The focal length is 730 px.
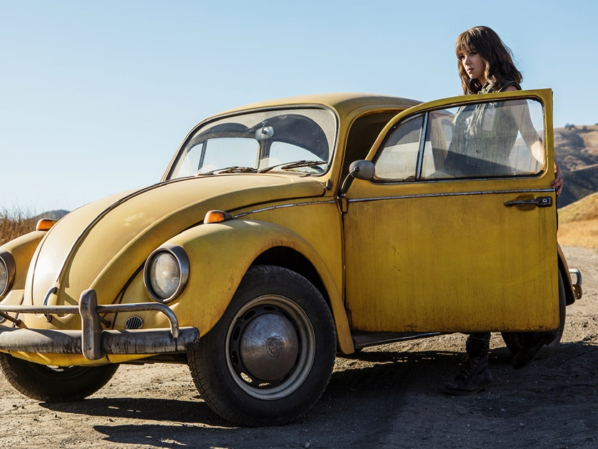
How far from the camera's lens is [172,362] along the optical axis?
13.3ft

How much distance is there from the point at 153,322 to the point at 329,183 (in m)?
1.57

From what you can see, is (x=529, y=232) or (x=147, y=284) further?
(x=529, y=232)

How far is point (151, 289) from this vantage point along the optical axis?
370cm

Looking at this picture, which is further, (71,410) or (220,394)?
(71,410)

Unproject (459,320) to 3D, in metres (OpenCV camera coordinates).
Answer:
(1.00, 0.60, 4.57)

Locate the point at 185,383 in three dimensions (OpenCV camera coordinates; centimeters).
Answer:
(-83, 117, 532)

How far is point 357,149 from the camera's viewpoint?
16.7 ft

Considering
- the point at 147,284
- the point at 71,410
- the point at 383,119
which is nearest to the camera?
the point at 147,284

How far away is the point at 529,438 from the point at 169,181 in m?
2.71

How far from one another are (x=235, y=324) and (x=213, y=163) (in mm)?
1915

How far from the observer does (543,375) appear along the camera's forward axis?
5.49 metres

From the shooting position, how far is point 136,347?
349cm

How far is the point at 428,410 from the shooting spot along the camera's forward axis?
14.0ft

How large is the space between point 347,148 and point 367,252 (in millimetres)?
789

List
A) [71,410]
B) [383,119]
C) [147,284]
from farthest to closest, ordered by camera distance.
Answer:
[383,119], [71,410], [147,284]

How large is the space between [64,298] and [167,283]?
633mm

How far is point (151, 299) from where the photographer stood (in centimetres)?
372

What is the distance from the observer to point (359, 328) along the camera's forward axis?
4649mm

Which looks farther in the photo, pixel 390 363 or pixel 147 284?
pixel 390 363

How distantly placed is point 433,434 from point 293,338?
885 mm

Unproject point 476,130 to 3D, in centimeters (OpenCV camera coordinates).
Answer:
(114, -61, 472)

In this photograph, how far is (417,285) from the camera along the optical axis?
4584mm
